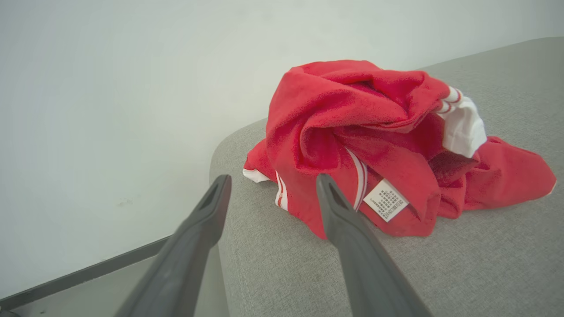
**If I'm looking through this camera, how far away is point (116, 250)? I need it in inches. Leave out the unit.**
23.7

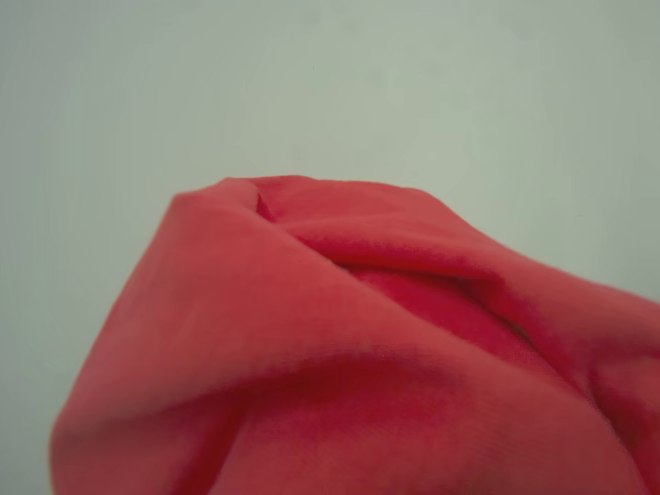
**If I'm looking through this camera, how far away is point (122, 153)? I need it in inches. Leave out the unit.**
15.7

